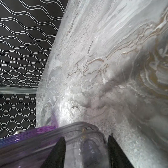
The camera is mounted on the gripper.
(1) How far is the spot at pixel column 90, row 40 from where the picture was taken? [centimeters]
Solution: 18.5 centimetres.
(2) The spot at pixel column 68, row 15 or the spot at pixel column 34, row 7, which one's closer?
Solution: The spot at pixel column 68, row 15.
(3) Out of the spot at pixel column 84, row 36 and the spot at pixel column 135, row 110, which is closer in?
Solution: The spot at pixel column 135, row 110.
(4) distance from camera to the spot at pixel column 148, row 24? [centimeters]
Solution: 9.8 centimetres.
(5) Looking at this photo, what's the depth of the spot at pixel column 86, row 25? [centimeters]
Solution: 20.1 centimetres.
